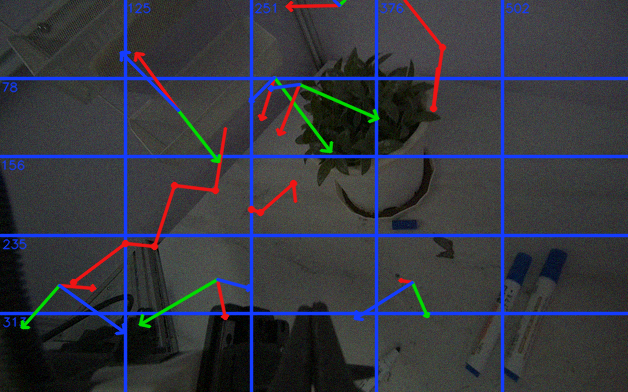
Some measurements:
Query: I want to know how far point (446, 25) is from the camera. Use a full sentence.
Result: Point (446, 25) sits 37.1 centimeters from the camera.
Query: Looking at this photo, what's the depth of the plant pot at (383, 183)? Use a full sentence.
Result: The plant pot at (383, 183) appears at a camera distance of 28.5 centimeters.
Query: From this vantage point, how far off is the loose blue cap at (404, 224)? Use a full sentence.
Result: The distance between the lens and the loose blue cap at (404, 224) is 32.5 centimeters.
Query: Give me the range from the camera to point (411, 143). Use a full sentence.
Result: Point (411, 143) lies at roughly 23.2 centimeters from the camera.
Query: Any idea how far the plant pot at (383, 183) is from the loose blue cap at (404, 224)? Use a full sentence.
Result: The straight-line distance between the plant pot at (383, 183) and the loose blue cap at (404, 224) is 8.2 centimeters.
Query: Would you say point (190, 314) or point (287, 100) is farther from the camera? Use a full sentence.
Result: As for point (190, 314) and point (287, 100), the farther away is point (287, 100).
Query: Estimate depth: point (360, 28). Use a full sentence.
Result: Along the camera's viewing axis, point (360, 28) is 50.7 centimeters out.
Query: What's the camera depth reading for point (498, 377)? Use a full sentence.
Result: Point (498, 377) is at a depth of 22.4 centimeters.
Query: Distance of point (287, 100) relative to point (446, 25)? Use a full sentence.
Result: The Euclidean distance from point (446, 25) to point (287, 100) measures 44.6 centimeters.
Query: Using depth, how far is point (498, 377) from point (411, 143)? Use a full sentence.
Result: The segment joining point (498, 377) and point (411, 143) has a length of 24.0 centimeters.
